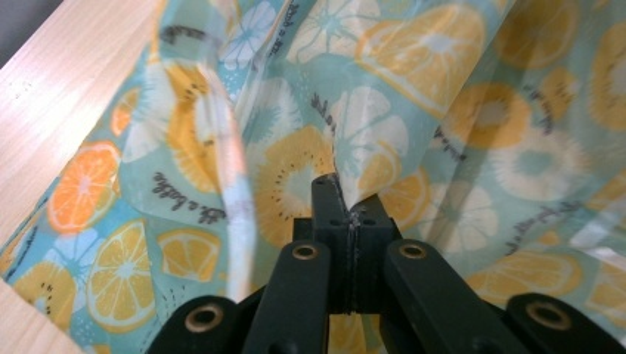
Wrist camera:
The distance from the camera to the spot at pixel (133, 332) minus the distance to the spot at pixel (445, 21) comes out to 4 cm.
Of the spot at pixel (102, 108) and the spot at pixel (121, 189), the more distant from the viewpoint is the spot at pixel (102, 108).
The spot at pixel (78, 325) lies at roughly 15 cm from the camera.
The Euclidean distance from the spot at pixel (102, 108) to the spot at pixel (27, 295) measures 16 cm.
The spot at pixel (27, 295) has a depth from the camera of 16 cm.
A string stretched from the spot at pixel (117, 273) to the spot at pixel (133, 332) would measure 3 cm.
